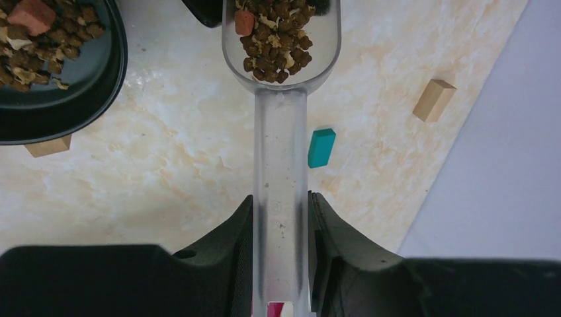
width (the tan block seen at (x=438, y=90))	3.3cm
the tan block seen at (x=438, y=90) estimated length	5.2cm
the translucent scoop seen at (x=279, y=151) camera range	12.4cm
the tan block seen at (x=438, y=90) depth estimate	35.6cm
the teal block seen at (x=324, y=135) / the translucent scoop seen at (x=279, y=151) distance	21.8cm
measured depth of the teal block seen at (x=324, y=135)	33.5cm
